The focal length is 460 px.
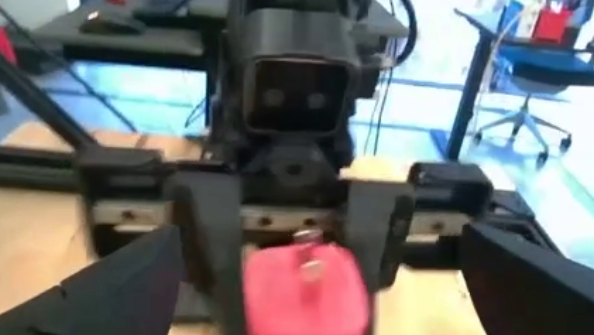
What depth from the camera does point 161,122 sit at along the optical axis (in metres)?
2.539

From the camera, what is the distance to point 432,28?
10.933 feet

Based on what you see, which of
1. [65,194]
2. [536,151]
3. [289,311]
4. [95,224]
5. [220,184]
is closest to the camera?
[289,311]

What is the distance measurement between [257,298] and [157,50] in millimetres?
896

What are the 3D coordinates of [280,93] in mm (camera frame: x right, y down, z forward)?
(-7, -30, 188)

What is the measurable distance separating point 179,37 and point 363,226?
2.979 ft

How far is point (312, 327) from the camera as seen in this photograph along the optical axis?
4.58 inches

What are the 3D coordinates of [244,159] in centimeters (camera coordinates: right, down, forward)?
(-2.3, -0.4, 20.3)

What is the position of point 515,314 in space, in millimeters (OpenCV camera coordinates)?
(41, 28, 87)

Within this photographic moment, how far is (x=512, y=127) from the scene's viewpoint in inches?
124.79

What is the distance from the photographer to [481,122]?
3079 mm

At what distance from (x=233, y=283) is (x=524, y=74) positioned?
2878mm

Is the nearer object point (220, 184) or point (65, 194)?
point (220, 184)

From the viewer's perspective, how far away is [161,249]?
9.0 centimetres

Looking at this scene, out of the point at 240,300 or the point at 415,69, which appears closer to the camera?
the point at 240,300

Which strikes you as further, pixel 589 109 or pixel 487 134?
pixel 589 109

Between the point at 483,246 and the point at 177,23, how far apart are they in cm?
104.6

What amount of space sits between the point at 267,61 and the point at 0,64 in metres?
0.431

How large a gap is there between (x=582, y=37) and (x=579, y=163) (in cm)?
96.5

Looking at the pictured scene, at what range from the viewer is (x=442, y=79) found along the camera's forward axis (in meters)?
3.496

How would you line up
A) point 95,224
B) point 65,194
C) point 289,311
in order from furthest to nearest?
1. point 65,194
2. point 95,224
3. point 289,311

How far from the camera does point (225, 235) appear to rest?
0.161m

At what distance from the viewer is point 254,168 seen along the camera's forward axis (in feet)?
0.657
